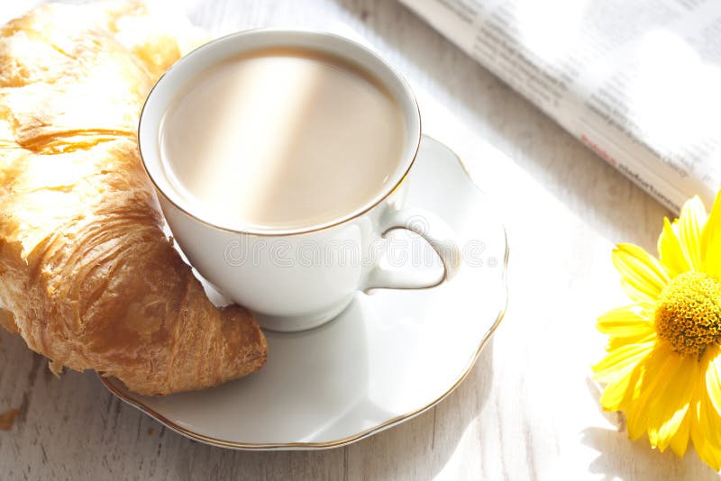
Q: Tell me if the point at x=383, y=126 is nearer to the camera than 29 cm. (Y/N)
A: N
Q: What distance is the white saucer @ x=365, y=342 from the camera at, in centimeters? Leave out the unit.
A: 39.6
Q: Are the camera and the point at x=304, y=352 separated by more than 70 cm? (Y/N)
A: N
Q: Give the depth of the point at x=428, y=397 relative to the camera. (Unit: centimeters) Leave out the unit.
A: 37.9
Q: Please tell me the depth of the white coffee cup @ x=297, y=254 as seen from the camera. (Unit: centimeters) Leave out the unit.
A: 35.4
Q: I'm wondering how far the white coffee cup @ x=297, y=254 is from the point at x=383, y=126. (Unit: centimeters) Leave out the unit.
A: 5.7
